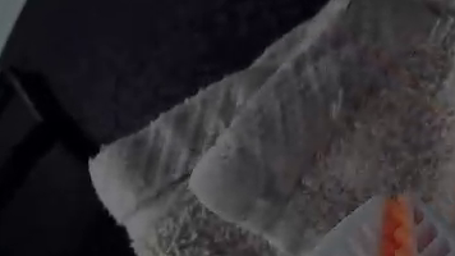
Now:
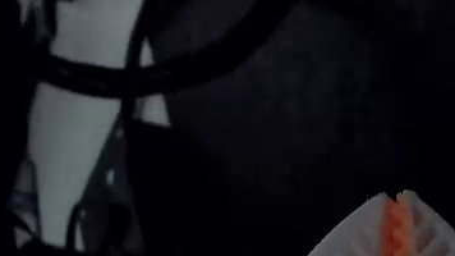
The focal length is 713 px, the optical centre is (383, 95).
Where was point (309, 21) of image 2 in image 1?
[56, 164]
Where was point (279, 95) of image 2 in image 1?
[37, 229]
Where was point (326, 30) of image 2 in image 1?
[65, 175]
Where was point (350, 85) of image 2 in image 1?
[78, 228]
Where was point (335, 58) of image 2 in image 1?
[69, 202]
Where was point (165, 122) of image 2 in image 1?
out of view
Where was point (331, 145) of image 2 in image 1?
out of view
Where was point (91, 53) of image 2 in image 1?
out of view
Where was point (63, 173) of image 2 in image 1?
out of view
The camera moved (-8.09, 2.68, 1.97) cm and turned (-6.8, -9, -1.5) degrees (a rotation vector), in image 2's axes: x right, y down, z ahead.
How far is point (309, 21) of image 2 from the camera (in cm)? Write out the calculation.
Match in image 1: (56, 164)
Lens distortion: too large to triangulate
Estimated depth ~ 33.2 cm
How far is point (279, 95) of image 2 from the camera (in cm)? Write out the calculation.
Match in image 1: (37, 229)
Lens distortion: too large to triangulate
Estimated depth ~ 33.8 cm
